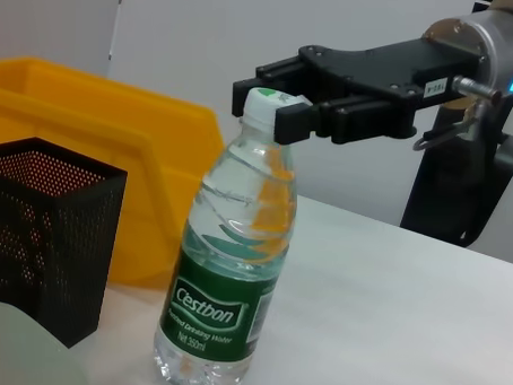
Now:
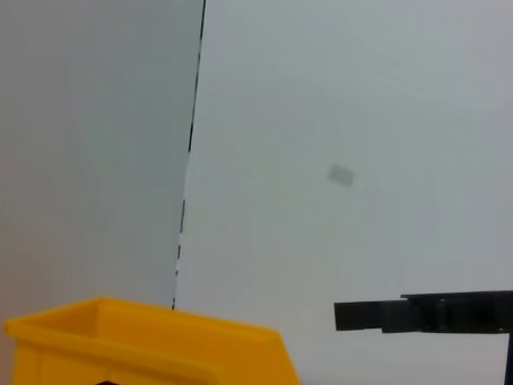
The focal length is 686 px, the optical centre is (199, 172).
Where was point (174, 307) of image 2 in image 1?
[107, 77]
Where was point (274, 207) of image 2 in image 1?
out of view
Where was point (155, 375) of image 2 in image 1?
[86, 137]
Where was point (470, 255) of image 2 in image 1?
hidden
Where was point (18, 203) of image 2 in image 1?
out of view
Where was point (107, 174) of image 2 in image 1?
out of view
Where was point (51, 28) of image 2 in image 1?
out of view
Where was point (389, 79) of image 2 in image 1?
out of view
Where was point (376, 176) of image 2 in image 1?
out of view
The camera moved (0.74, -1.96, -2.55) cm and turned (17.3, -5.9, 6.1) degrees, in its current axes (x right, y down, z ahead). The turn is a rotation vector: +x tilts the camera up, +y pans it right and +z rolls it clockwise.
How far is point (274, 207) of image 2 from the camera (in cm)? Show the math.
Match in image 1: out of view, so can't triangulate
Depth ~ 86.8 cm
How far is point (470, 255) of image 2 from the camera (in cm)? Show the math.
Match in image 1: hidden, so can't triangulate
Depth ~ 79.3 cm
